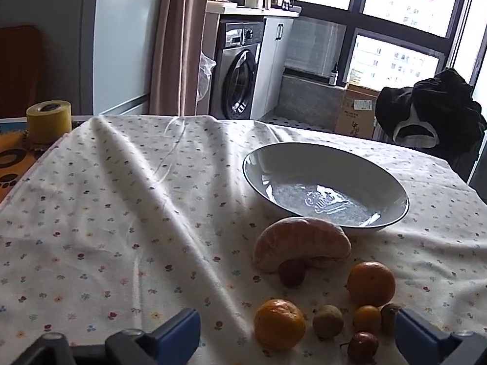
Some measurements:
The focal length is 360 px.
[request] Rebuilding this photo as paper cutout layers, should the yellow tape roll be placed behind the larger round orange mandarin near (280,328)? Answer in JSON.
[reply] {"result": "yes"}
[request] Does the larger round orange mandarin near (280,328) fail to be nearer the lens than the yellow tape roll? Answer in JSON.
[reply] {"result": "no"}
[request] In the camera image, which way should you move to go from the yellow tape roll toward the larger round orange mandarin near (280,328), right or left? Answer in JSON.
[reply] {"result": "right"}
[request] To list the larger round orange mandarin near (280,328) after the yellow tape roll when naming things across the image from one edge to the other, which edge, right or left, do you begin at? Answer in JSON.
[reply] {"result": "left"}
